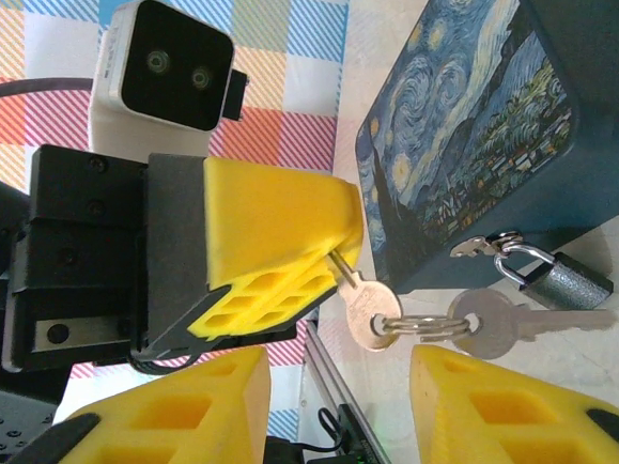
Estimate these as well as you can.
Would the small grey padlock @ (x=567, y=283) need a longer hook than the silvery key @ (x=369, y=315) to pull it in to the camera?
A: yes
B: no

A: yes

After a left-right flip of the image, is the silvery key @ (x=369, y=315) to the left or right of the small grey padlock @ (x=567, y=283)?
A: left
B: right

B: right

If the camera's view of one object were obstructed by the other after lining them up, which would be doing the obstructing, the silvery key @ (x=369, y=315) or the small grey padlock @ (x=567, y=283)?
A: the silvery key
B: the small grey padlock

A: the silvery key

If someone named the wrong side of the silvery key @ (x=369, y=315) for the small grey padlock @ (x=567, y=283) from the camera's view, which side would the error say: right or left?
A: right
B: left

B: left

